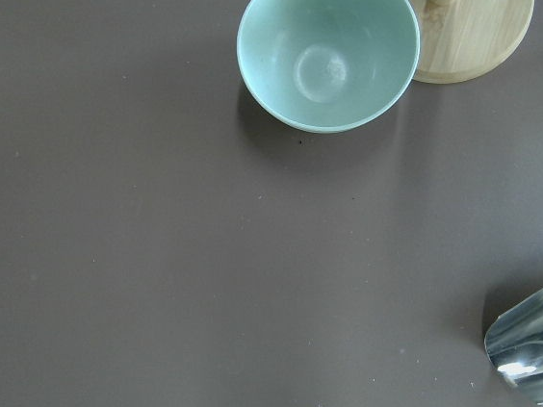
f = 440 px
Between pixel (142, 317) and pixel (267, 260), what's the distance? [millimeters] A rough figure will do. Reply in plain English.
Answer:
116 mm
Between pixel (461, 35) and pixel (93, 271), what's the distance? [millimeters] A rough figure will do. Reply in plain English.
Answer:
369 mm
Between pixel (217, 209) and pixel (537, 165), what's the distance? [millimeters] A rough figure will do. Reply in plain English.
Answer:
267 mm
